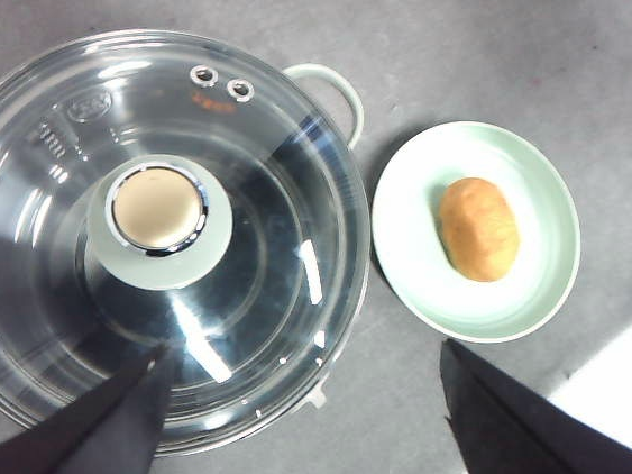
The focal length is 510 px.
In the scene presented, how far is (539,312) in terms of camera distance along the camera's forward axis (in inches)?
18.62

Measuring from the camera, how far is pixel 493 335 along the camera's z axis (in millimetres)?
453

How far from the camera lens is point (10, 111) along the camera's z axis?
0.955 ft

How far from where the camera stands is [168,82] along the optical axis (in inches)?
12.51

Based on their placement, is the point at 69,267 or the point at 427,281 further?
the point at 427,281

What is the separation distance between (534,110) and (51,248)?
0.470 m

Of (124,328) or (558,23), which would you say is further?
(558,23)

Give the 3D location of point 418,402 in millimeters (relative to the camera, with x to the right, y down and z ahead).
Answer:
(89, 145, 448)

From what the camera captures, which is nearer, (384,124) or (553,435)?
(553,435)

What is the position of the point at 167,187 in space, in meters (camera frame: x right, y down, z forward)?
(-0.070, -0.024, 0.241)

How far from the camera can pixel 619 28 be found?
577 millimetres

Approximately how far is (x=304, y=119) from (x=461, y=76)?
264 millimetres

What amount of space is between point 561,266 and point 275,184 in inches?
11.36

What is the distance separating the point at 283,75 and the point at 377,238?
0.190 metres

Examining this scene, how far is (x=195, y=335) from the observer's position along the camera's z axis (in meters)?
0.389

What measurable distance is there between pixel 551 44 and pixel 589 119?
0.091 meters

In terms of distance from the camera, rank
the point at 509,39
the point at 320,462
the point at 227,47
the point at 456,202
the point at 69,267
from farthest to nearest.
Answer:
the point at 509,39 → the point at 456,202 → the point at 320,462 → the point at 69,267 → the point at 227,47

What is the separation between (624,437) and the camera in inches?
18.90

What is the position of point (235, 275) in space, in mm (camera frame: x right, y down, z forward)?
(-65, 31, 410)

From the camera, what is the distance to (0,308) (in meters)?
0.289

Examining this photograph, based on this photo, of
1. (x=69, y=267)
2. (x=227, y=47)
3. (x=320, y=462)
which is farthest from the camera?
(x=320, y=462)

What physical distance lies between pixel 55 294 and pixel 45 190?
0.073 metres

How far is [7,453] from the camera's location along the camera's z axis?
78 mm
